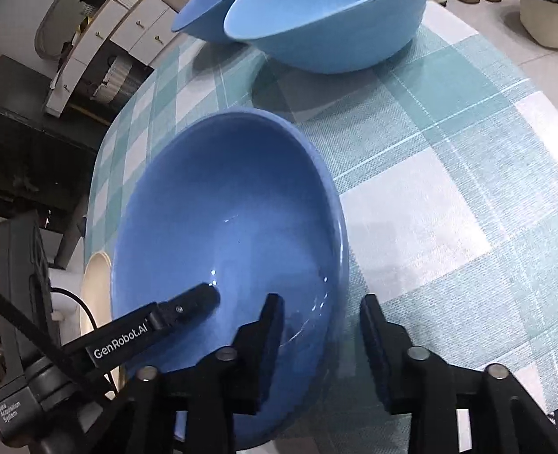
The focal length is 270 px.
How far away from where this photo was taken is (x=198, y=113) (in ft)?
1.019

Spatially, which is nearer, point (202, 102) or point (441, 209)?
point (441, 209)

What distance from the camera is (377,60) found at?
0.159 metres

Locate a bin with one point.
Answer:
[548, 13]

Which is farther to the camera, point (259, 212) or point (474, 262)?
point (259, 212)

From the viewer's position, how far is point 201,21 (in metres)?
0.238

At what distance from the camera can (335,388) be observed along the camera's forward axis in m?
0.148

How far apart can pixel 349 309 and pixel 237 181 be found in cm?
10.8

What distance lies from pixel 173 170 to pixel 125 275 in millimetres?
79

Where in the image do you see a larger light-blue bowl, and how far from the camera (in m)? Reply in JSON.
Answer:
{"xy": [331, 13], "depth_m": 0.107}

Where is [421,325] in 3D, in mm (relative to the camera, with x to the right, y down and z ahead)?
(78, 55, 130)

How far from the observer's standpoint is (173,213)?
7.20 inches

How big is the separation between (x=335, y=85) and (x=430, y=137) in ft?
0.314

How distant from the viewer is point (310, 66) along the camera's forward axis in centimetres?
17.3

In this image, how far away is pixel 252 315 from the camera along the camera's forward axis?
6.80 inches

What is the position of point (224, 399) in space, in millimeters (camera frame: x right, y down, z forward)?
(-17, 47, 63)

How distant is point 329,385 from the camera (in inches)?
5.92

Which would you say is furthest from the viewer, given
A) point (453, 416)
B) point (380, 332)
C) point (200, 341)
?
point (200, 341)

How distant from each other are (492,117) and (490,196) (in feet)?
0.192

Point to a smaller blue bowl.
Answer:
(219,4)
